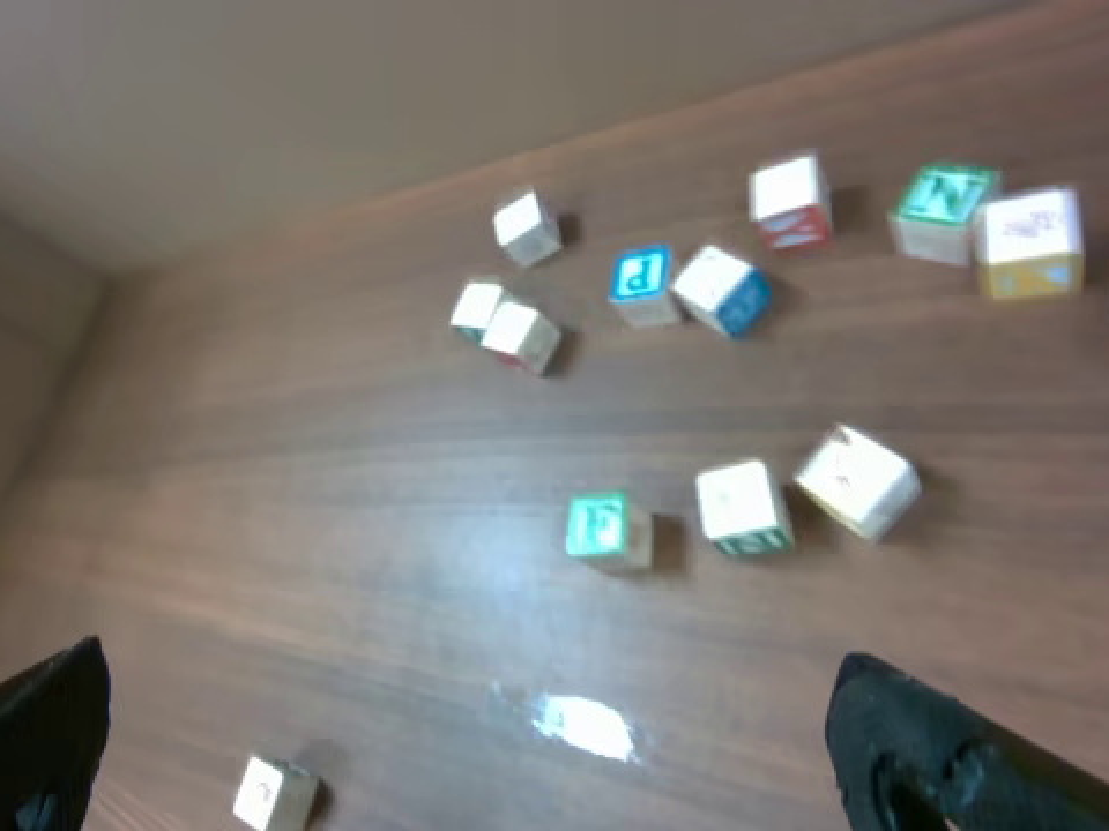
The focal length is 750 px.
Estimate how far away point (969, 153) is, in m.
0.346
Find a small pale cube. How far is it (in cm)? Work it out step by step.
Location: (740, 499)
Endpoints: (731, 463), (753, 553)
Span in pixels = sqrt((753 - 731)**2 + (553 - 463)**2) = 93 px
Physical span ~ 4.0 cm
Distance = focal length * physical span / span in pixels = 750 * 4.0 / 93 = 32.3 cm
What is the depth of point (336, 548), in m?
0.486
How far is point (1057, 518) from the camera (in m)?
0.271
